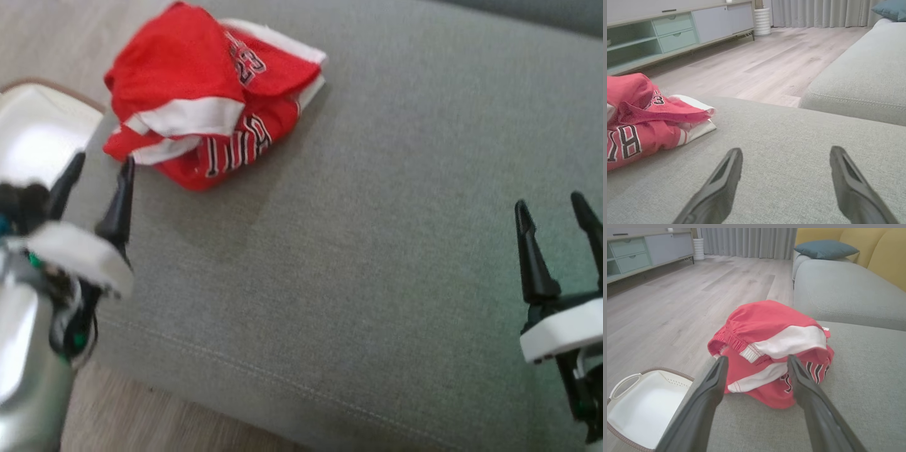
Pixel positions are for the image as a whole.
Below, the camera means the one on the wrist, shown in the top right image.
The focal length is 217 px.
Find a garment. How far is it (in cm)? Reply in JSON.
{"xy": [619, 124], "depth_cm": 30.1}
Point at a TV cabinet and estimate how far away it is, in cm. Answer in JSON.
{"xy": [668, 33], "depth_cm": 200.6}
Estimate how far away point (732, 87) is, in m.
1.612
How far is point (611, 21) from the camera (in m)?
1.713
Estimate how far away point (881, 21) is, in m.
1.486
